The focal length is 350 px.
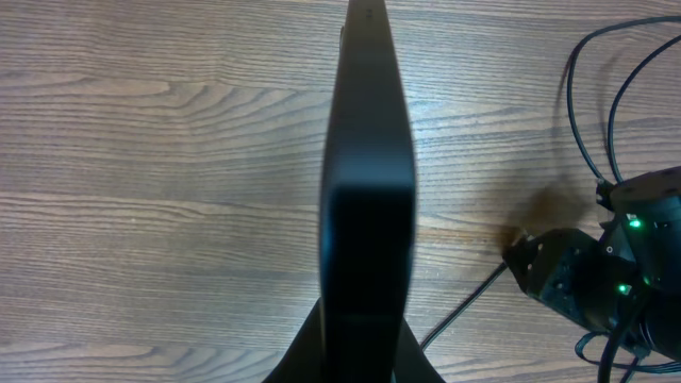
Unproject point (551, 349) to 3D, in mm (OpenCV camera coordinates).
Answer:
(242, 181, 395)

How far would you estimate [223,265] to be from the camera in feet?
1.219

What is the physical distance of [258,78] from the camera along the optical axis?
14.10 inches

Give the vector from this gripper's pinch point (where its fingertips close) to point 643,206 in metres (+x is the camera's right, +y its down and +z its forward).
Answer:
(0.168, -0.026, 0.094)

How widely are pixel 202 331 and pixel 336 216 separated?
395 millimetres

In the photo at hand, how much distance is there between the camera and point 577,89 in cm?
37.2

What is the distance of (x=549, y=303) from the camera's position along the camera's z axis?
27.7 cm

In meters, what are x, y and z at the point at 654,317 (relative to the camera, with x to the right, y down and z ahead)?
(0.198, 0.079, 0.217)

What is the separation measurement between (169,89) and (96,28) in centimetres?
9.5

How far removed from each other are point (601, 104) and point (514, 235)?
0.171m

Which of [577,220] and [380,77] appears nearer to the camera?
[380,77]

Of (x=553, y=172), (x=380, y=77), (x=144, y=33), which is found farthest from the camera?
(x=553, y=172)

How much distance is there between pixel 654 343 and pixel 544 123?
0.760 feet

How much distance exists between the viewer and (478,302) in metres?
0.386

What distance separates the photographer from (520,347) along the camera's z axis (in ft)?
1.288

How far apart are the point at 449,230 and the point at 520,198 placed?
3.40 inches

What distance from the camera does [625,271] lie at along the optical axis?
246 millimetres

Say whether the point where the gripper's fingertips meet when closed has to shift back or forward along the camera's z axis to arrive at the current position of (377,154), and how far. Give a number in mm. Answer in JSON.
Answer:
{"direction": "back", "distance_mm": 48}

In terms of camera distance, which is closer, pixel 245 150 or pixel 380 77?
pixel 380 77

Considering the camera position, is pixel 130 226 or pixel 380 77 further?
pixel 130 226

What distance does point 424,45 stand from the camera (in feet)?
1.189

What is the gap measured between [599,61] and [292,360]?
456 millimetres

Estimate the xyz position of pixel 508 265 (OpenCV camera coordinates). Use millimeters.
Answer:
(178, 78, 367)

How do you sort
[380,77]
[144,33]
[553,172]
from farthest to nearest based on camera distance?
[553,172] → [144,33] → [380,77]

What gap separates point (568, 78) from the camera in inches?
14.52

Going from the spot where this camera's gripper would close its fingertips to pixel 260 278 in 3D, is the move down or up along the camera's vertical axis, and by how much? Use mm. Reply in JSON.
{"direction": "down", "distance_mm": 59}

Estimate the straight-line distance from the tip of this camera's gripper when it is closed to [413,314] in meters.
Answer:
0.317
